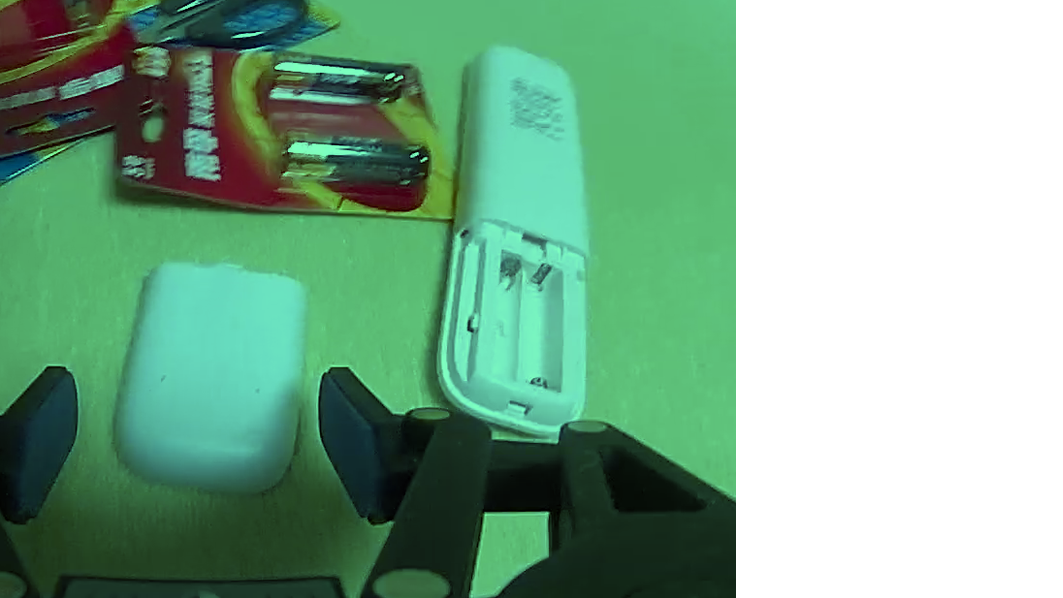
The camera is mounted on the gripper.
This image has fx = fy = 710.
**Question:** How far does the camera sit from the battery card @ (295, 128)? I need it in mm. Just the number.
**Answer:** 246

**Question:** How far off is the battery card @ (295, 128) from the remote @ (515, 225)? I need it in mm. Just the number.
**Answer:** 82

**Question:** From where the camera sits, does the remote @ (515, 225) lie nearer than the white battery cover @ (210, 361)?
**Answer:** No

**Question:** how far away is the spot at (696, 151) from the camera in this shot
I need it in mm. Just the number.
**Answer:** 338

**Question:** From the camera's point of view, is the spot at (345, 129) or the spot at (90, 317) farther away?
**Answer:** spot at (345, 129)

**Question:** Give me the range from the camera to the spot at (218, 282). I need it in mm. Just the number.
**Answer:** 161

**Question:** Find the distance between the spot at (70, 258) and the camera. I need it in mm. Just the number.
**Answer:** 203

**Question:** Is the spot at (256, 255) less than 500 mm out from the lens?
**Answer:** Yes

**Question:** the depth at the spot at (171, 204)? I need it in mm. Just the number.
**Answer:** 224

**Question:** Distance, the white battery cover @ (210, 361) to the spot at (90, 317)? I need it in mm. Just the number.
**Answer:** 58

